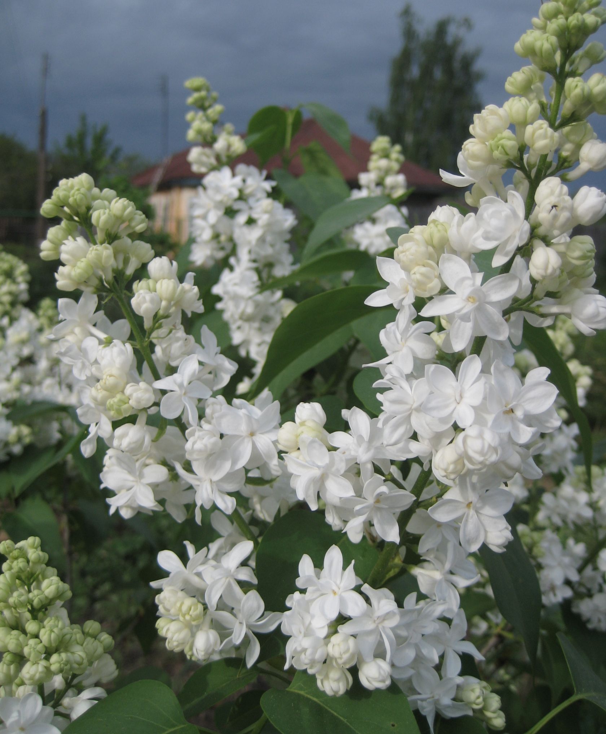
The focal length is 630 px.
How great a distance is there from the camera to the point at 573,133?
2.93 feet

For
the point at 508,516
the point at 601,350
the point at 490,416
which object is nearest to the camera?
the point at 490,416

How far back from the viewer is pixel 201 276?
3406 millimetres

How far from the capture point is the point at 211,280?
253 cm

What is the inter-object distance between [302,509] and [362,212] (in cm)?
86

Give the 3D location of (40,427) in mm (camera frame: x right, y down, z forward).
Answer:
(-1014, 233, 2434)

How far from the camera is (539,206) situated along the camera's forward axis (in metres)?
0.84

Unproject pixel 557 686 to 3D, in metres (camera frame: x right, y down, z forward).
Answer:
(0.60, 0.76, 1.49)

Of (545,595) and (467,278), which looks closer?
(467,278)

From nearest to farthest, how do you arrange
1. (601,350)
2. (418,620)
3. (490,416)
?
(490,416), (418,620), (601,350)

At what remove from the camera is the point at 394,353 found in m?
0.87

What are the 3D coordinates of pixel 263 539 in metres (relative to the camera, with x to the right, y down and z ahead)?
(-0.06, 0.27, 1.00)

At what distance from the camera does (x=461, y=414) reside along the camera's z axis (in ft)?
2.51

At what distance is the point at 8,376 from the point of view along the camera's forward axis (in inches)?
98.7

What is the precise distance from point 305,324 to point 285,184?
3.76 ft

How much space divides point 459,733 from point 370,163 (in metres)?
2.62

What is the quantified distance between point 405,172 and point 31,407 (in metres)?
23.2

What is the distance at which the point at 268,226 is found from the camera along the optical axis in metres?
2.19

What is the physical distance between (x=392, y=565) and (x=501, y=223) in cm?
56

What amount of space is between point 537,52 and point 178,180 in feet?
65.2

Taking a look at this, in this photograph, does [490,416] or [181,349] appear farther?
[181,349]

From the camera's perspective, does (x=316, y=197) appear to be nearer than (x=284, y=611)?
No

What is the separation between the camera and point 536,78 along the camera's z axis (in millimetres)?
936
